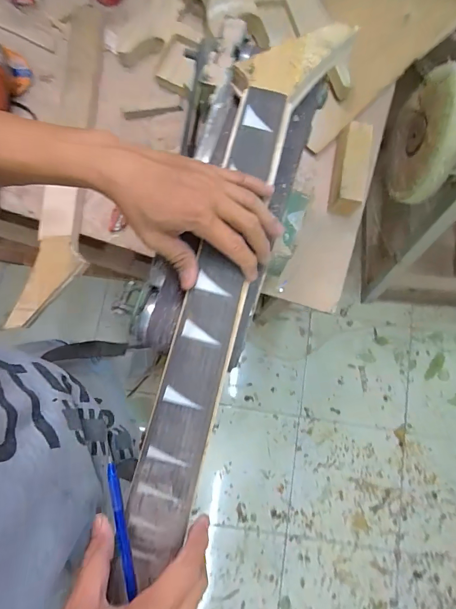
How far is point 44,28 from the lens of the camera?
0.732 m

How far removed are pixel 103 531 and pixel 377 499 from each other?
1.267 metres

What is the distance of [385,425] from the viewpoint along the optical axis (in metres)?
1.313

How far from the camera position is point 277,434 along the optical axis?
4.305 ft

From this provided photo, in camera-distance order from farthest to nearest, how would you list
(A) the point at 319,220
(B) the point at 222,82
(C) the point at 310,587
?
(C) the point at 310,587 > (A) the point at 319,220 > (B) the point at 222,82

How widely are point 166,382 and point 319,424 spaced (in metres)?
1.128

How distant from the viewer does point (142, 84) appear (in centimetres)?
73.1

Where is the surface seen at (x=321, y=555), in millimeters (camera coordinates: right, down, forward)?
(325, 867, 1240)

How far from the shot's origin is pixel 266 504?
1.269m

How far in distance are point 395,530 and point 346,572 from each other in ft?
0.730

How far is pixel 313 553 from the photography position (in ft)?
4.077

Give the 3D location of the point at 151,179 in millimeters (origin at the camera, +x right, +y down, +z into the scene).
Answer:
(-65, -107, 300)

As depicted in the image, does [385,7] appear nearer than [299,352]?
Yes

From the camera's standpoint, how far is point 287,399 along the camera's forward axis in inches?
52.47

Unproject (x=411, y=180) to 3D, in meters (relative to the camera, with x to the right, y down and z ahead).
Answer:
(0.361, -0.244, 0.677)

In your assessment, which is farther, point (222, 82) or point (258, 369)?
point (258, 369)

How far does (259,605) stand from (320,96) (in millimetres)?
1490

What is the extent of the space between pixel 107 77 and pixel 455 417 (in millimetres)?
1590

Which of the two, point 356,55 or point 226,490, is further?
point 226,490

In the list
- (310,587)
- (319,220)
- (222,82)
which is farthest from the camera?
(310,587)

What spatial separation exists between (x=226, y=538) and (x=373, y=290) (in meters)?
1.026

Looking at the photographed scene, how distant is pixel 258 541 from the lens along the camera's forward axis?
49.26 inches

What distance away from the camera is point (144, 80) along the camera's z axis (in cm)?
73.0
